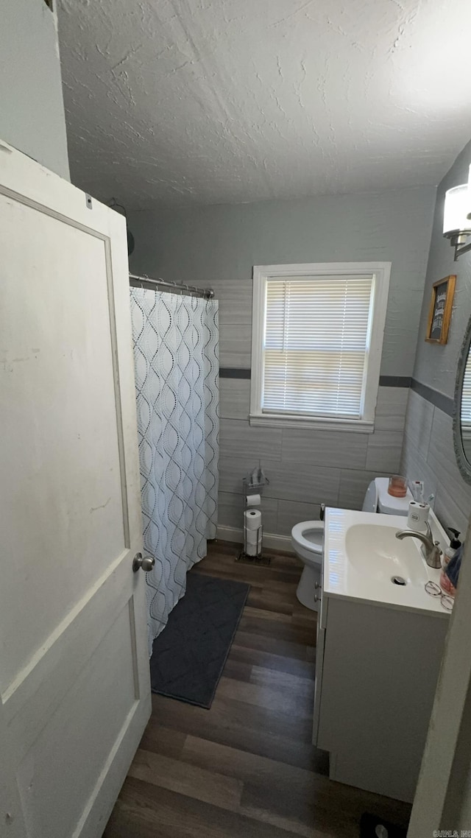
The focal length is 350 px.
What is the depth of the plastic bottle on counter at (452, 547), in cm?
128.1
